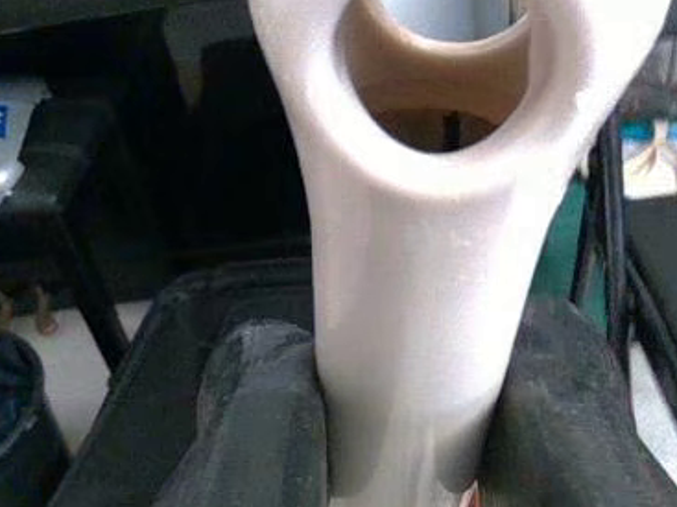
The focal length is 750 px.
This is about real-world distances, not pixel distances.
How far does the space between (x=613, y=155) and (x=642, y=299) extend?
13.0cm

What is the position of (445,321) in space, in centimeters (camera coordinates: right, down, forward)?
(1.0, 0.6, 7.0)

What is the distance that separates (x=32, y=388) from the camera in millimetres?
892

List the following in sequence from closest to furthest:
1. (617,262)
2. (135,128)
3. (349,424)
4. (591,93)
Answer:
1. (591,93)
2. (349,424)
3. (617,262)
4. (135,128)

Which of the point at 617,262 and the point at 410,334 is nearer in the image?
the point at 410,334

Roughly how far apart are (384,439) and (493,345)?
1.7 centimetres

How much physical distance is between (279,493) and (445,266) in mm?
24

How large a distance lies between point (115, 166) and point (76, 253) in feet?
0.660

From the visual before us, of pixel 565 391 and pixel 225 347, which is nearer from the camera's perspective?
pixel 565 391

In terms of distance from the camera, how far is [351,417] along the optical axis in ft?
0.272

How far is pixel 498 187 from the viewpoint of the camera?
0.061 m

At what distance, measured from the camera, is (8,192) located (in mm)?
857

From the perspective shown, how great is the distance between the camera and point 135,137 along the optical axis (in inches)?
42.04

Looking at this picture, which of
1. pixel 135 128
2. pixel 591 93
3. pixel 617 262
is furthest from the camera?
pixel 135 128

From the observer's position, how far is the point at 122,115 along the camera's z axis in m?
1.042

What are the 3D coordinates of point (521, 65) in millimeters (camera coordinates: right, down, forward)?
(16, -17, 68)

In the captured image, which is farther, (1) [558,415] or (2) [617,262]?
(2) [617,262]

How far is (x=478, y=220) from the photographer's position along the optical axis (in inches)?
2.47

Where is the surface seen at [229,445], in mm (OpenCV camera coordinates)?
(-10, 18, 70)

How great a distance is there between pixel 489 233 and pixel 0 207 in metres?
0.877

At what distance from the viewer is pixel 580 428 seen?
70 millimetres

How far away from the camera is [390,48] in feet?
0.238
